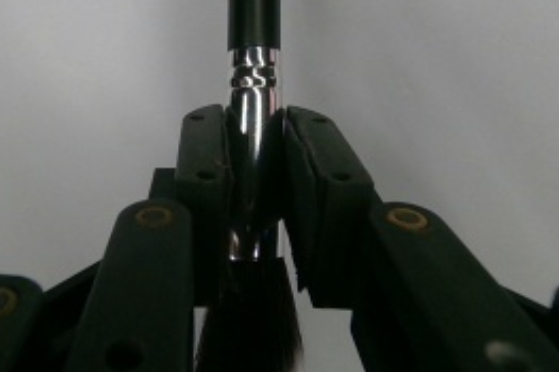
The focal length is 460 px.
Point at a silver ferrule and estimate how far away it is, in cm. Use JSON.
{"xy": [253, 103], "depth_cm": 8.5}
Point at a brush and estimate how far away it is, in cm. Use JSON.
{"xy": [249, 341], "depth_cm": 8.0}
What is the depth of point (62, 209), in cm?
14.9
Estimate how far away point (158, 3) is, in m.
0.146
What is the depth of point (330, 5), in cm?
14.1
